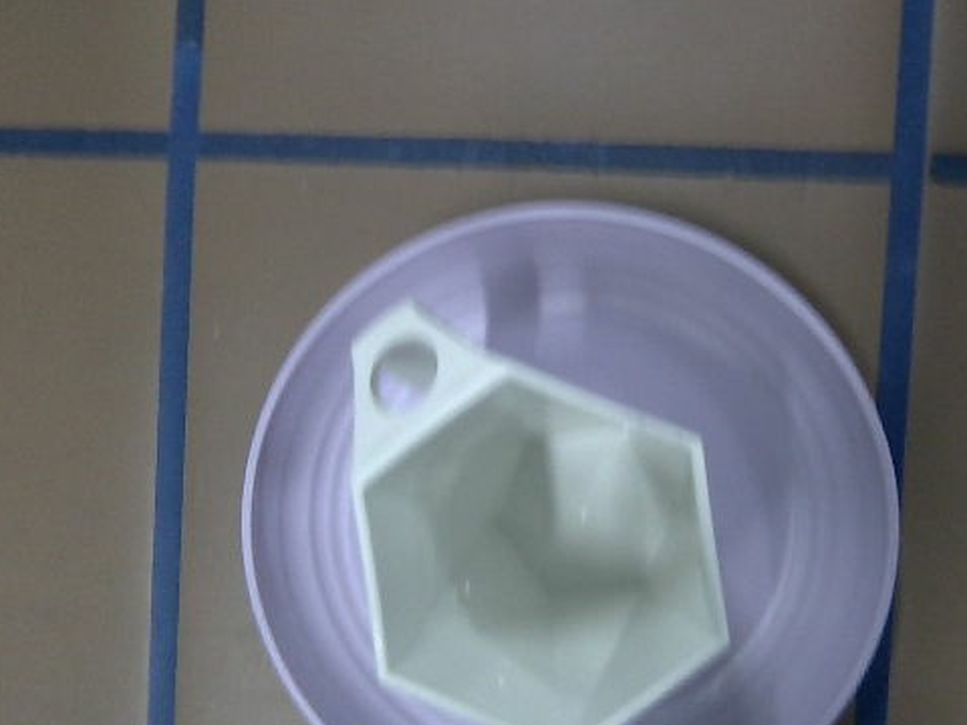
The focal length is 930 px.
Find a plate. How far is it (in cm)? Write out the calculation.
Position in the image: (631, 305)
Edges: (242, 524), (897, 524)
Apparent size = 897 - 242 = 655 px
True size ≈ 20.0 cm
Distance from the camera = focal length × true size / apparent size = 930 × 20.0 / 655 = 28.4 cm
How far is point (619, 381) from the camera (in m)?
0.299
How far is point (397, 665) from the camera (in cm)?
21.3
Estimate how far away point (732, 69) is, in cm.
29.8
